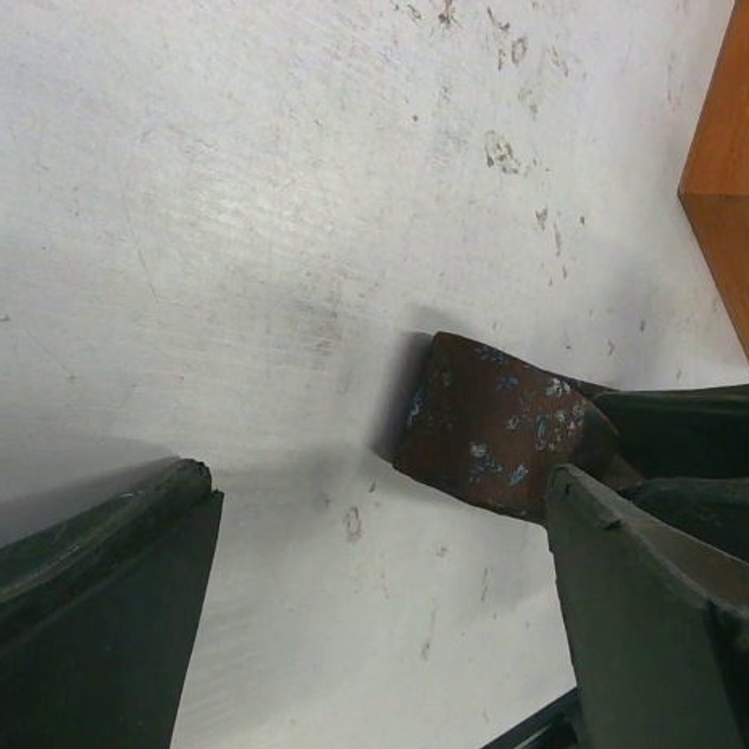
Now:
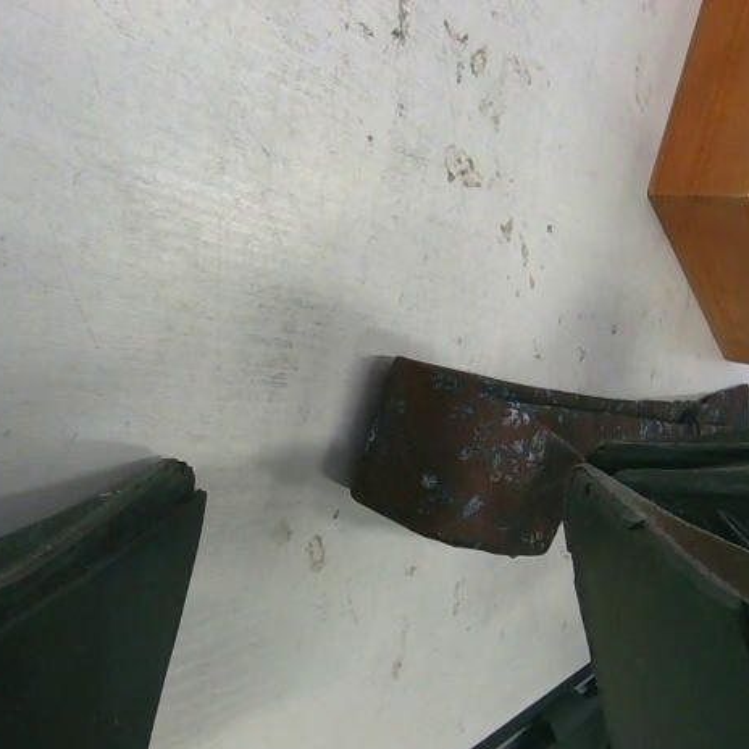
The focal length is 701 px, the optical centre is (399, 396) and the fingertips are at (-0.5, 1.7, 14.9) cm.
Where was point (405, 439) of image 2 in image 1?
[452, 410]
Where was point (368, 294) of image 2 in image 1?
[409, 271]
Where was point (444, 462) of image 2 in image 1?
[492, 431]
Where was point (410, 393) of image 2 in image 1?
[455, 365]
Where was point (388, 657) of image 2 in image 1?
[417, 637]
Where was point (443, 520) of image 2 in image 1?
[491, 488]
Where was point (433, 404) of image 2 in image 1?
[479, 375]
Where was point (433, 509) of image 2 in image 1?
[482, 477]
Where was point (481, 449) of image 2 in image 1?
[526, 419]
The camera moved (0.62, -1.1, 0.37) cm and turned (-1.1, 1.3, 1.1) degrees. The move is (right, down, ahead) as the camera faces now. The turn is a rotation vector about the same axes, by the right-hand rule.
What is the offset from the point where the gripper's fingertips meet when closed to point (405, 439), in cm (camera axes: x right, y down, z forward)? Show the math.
In image 1: (452, 410)
Lens distortion: small
With the camera's turn undone = (452, 410) rotated by (1.1, -1.3, -1.1) degrees = (436, 396)
Disparity in y = 396 - 439 = -43 px
Pixels from centre = 396 - 396 = 0 px
Depth = (focal length * move down - pixels from centre * move ahead) / disparity = (701 * (-1.1) - 0 * 0.37) / (-43) = (-771.1 - 0) / (-43) = -771.1 / (-43) = 17.9 cm
Right of the camera = (x - centre x) * depth / focal length = (405 - 399) * 17.9 / 701 = 0.2 cm
Down from the camera = (y - centre y) * depth / focal length = (439 - 396) * 17.9 / 701 = 1.1 cm
Offset = (right, down, depth) - fingertips = (0.2, 1.1, 17.9) - (-0.5, 1.7, 14.9) = (0.7, -0.6, 3.0) cm
Between the fingers? no
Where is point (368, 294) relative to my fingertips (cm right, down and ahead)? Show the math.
In image 1: (409, 271)
Lens distortion: small
With the camera's turn undone = (409, 271) rotated by (1.1, -1.3, -1.1) degrees = (391, 257)
Disparity in y = 257 - 294 = -37 px
Pixels from centre = 257 - 396 = -139 px
Depth = (focal length * move down - pixels from centre * move ahead) / disparity = (701 * (-1.1) - (-139) * 0.37) / (-37) = (-771.1 - (-51.43)) / (-37) = -719.67 / (-37) = 19.5 cm
Right of the camera = (x - centre x) * depth / focal length = (368 - 399) * 19.5 / 701 = -0.9 cm
Down from the camera = (y - centre y) * depth / focal length = (294 - 396) * 19.5 / 701 = -2.8 cm
Offset = (right, down, depth) - fingertips = (-0.9, -2.8, 19.5) - (-0.5, 1.7, 14.9) = (-0.4, -4.5, 4.6) cm
Between the fingers? no
